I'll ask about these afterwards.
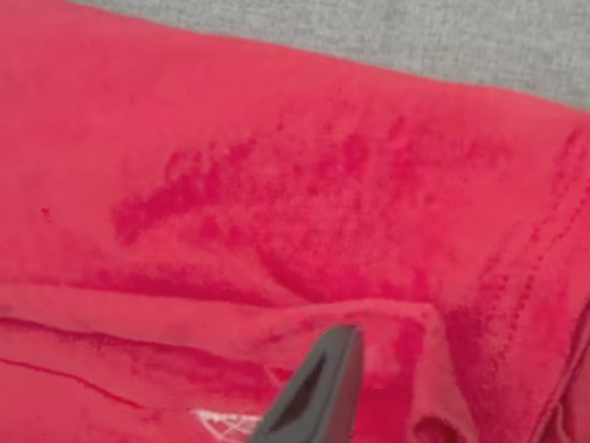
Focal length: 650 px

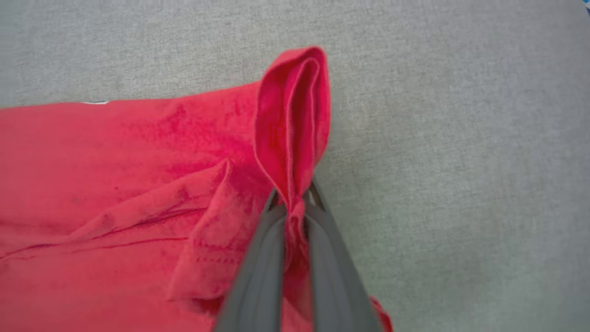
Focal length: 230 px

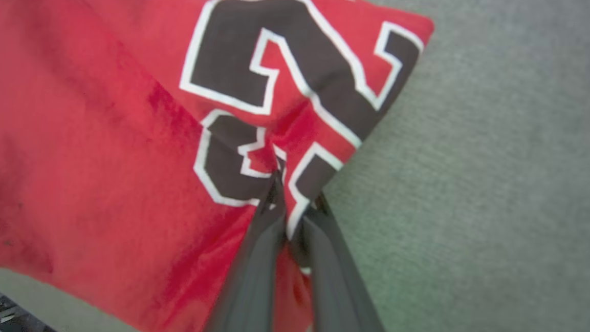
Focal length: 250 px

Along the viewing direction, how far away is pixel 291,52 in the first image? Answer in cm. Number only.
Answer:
16.5
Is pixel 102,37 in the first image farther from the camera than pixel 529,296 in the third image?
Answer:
yep
